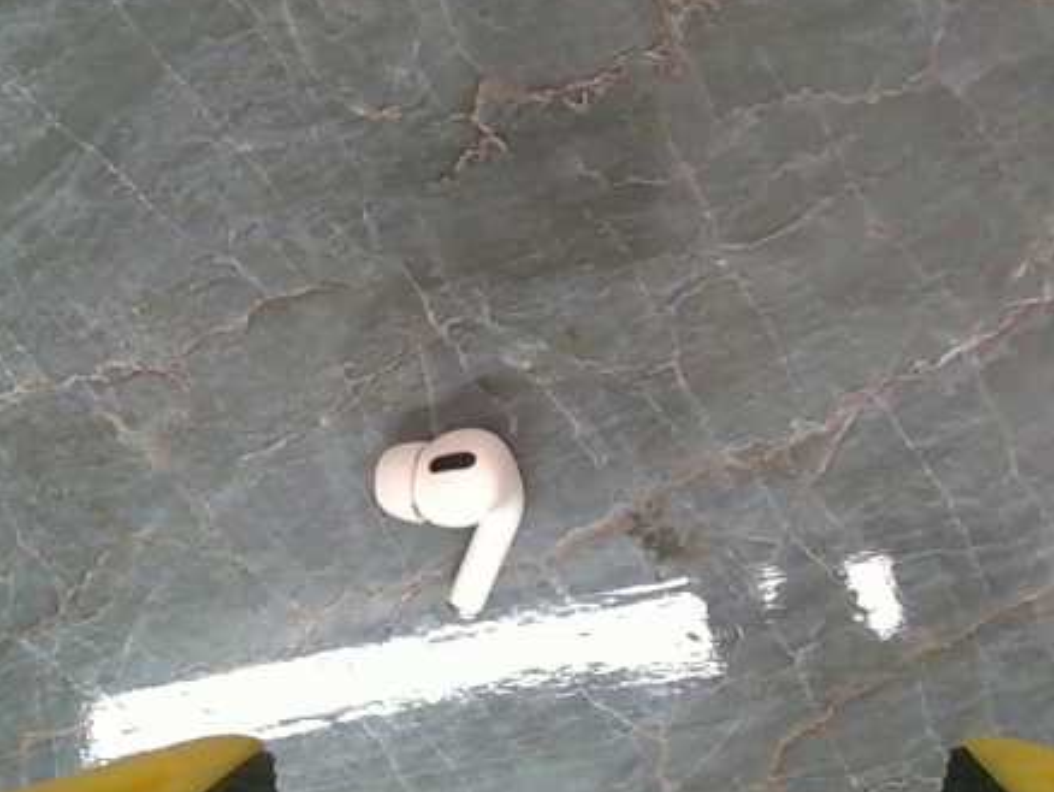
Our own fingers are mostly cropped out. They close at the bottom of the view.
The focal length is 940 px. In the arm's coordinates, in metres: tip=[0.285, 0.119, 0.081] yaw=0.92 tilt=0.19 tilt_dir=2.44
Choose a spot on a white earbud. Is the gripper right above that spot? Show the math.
White earbud: at (458, 480)
Spot straight below the gripper: (602, 528)
Error right in the image: about -0.022 m
Error up in the image: about 0.014 m
Image right, in the arm's axes = (cos(yaw), sin(yaw)) = (cos(0.92), sin(0.92)) = (0.606, 0.796)
Image up, in the arm's axes = (-sin(yaw), cos(yaw)) = (-0.796, 0.606)
Move = error right * image right + error up * image up = -0.022 * (0.606, 0.796) + 0.014 * (-0.796, 0.606) = (-0.024, -0.009) m
Target = tip + move = (0.285, 0.119) + (-0.024, -0.009) = (0.261, 0.110) m
Distance to move = sqrt((-0.024)^2 + (-0.009)^2) = 0.026 m
Lined up (within 0.02 m)? 0.026 >= 0.02, so no
